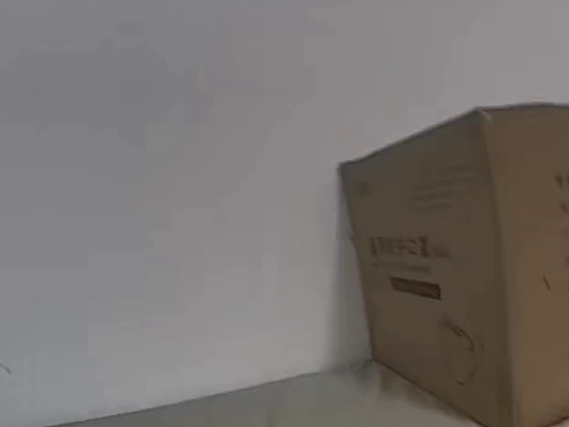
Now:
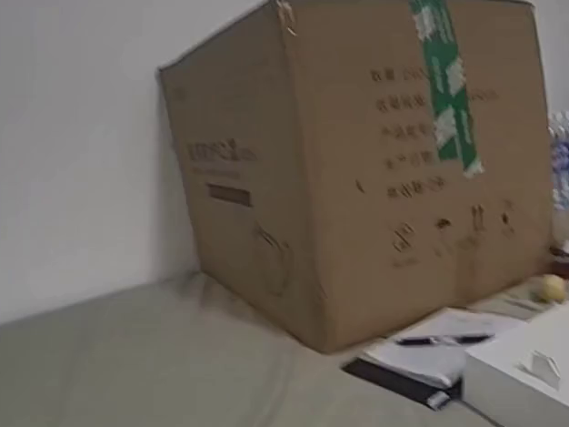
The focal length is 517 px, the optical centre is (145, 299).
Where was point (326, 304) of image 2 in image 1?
[513, 393]
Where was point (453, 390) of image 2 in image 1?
out of view
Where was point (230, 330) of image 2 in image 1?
[416, 416]
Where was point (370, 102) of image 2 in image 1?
[555, 205]
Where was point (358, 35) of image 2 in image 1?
[544, 143]
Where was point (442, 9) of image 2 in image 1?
out of view
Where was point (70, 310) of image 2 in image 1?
[251, 392]
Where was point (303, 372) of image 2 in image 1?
out of view
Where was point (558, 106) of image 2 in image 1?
out of view
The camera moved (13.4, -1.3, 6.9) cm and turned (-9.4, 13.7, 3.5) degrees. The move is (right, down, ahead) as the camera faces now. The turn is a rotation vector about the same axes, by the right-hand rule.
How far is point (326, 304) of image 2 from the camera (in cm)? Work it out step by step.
Same point in image 1: (513, 393)
Lens distortion: too large to triangulate
Estimated depth ≈ 68.8 cm
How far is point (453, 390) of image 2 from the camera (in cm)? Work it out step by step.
Same point in image 1: out of view, so can't triangulate
Estimated depth ≈ 52.4 cm
